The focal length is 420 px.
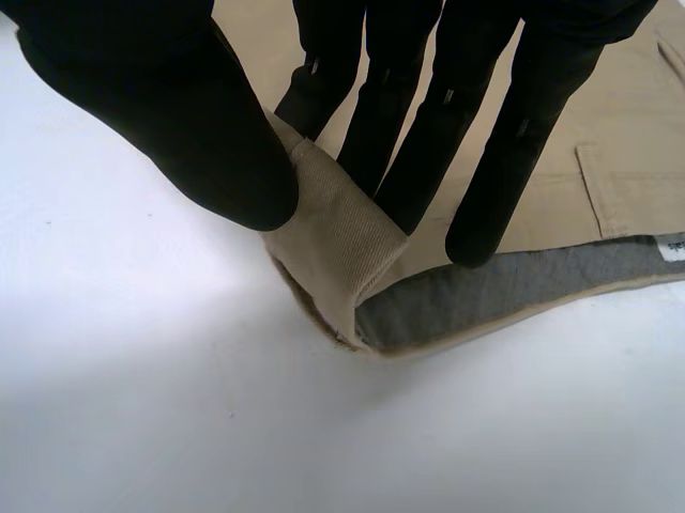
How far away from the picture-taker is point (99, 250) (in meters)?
0.206

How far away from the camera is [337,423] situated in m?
0.186

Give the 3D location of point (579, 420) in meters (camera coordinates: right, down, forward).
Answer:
(0.111, 0.078, 0.193)

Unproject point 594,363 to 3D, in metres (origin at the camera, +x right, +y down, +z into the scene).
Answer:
(0.126, 0.055, 0.206)

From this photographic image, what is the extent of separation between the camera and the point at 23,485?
173mm

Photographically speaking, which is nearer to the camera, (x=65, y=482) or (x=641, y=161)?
(x=65, y=482)

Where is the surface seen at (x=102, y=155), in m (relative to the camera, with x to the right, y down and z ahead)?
(-0.126, -0.052, 0.223)

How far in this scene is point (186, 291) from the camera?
20.1 cm

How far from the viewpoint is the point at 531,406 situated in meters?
0.193

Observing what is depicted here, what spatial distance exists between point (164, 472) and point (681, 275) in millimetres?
270

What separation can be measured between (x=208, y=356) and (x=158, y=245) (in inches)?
2.40

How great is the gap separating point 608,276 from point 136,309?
0.776ft

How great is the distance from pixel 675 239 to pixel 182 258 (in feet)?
0.856

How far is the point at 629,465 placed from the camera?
0.615ft

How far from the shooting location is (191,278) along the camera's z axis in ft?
0.667

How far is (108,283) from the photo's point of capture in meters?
0.201

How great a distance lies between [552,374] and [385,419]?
0.084 metres

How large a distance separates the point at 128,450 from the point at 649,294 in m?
0.266

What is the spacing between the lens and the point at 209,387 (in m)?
0.188
